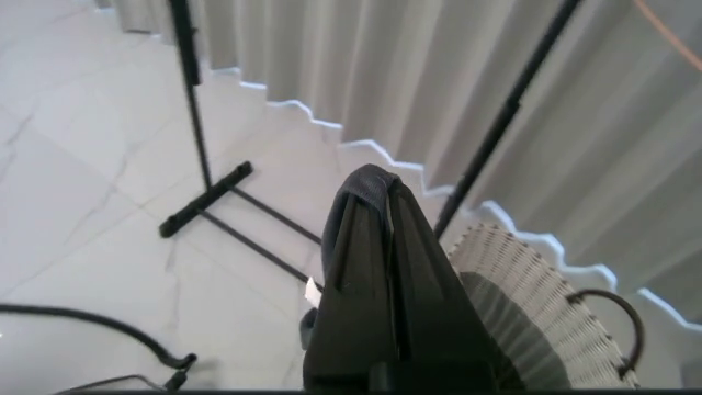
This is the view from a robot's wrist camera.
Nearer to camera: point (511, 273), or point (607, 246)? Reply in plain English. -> Point (511, 273) is closest.
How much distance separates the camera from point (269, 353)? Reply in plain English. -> Maybe 93.8 centimetres.
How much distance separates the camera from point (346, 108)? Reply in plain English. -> About 144.8 centimetres from the camera.
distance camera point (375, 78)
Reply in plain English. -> Roughly 134.3 centimetres.
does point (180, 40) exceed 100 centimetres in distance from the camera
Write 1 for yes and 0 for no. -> 0
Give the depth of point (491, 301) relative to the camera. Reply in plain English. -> The depth is 84.6 centimetres.
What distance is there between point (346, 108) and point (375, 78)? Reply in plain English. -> About 17.7 centimetres, straight-line.
